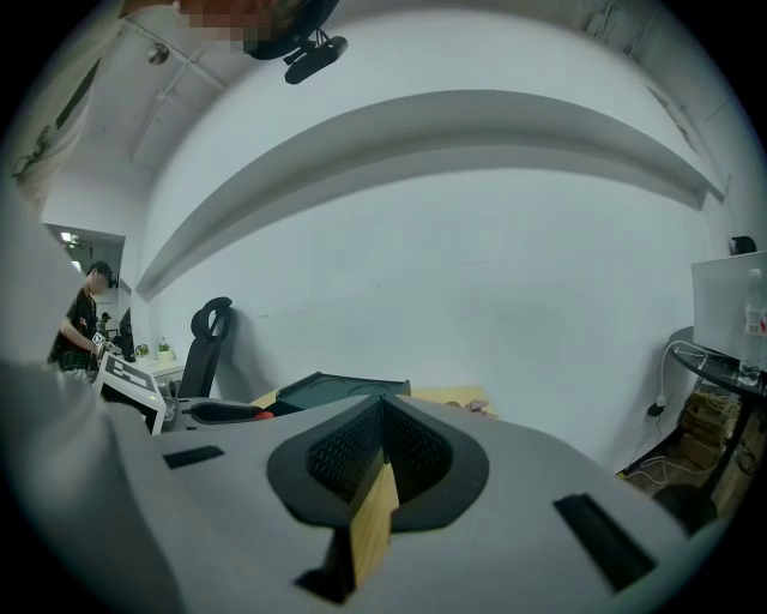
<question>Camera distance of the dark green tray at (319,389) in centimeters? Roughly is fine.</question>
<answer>36 cm.</answer>
